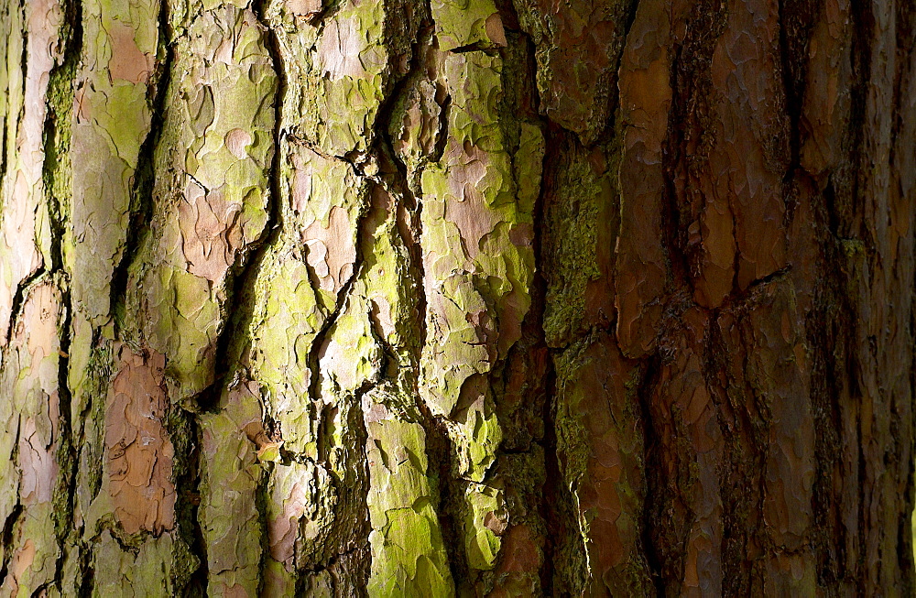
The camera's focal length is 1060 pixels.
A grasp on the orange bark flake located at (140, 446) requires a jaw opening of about 1.6 inches.
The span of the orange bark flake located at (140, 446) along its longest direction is 4.3 inches.
